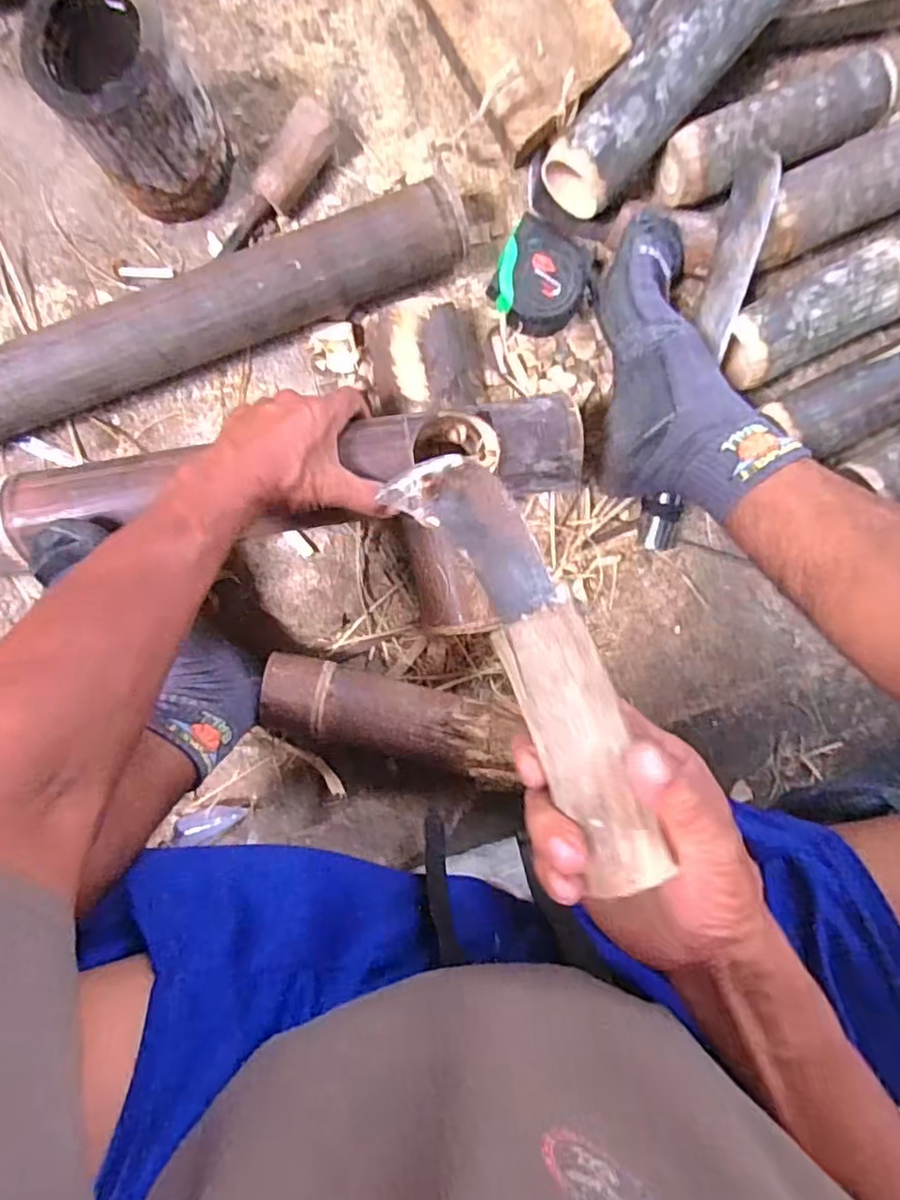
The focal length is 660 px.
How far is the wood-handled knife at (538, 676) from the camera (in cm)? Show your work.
Edge pixels: (427, 461), (656, 888)
Physical size parallel to the image plane ≈ 22.1 cm
Apparent size = √((656 - 427)² + (888 - 461)²) = 485 px
Depth = focal length × physical size / apparent size = 660 × 22.1 / 485 = 30.1 cm
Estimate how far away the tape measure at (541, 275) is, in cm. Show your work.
Edge pixels: (570, 234), (516, 331)
Physical size parallel to the image plane ≈ 9.7 cm
Apparent size = √((570 - 516)² + (331 - 234)²) = 111 px
Depth = focal length × physical size / apparent size = 660 × 9.7 / 111 = 57.7 cm
